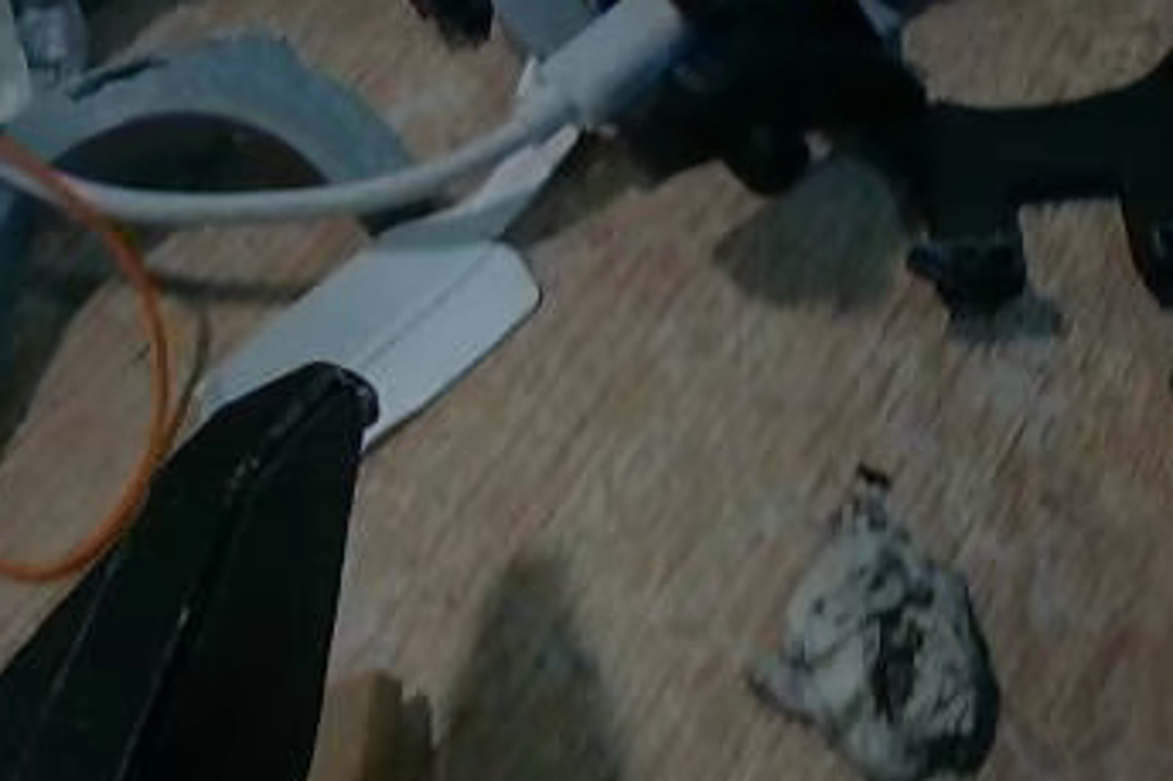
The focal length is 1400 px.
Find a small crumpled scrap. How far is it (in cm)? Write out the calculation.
Pixel: (878, 629)
Opposite edges: (795, 585), (995, 689)
Apparent span = sqrt((995 - 795)^2 + (689 - 585)^2) = 225 px
Actual span ≈ 2.0 cm
Depth = focal length * actual span / apparent span = 1400 * 2.0 / 225 = 12.4 cm
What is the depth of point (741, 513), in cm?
14.0
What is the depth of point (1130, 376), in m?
0.143
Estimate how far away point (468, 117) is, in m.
0.188
